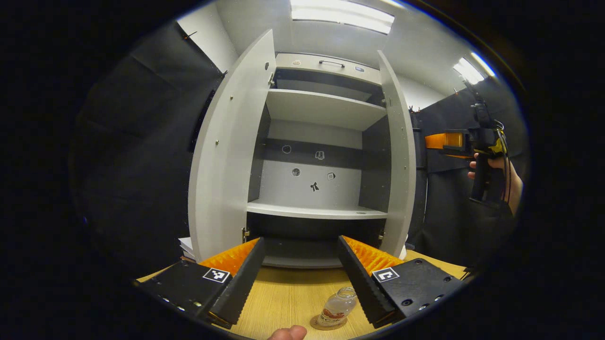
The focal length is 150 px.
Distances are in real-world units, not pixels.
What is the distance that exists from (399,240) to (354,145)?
528 millimetres

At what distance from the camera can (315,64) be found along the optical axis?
485 mm

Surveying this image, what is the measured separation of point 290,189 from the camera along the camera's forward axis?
0.675 m

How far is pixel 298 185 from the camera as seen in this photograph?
67.7 cm

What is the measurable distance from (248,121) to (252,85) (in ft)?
0.339

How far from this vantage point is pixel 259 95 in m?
0.364

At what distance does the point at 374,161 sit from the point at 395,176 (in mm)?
177

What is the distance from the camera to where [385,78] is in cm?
44.1

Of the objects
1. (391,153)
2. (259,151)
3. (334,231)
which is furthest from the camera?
(334,231)

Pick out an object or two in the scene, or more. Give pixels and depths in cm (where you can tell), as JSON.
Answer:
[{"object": "wooden table", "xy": [288, 293]}, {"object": "small clear bottle", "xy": [336, 307]}, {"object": "white cabinet", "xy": [321, 108], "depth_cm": 55.0}]

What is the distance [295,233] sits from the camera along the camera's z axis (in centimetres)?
64.8

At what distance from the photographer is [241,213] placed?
1.135 feet

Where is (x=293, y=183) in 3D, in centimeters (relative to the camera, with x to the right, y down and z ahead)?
(-3.8, 5.7, 67.6)

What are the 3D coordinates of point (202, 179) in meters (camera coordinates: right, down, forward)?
(-0.130, 0.010, 0.167)

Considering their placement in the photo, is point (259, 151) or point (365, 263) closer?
point (365, 263)

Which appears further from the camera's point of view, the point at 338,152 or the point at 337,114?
the point at 338,152

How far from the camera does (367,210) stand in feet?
1.663

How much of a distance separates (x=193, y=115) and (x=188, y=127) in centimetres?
10.4
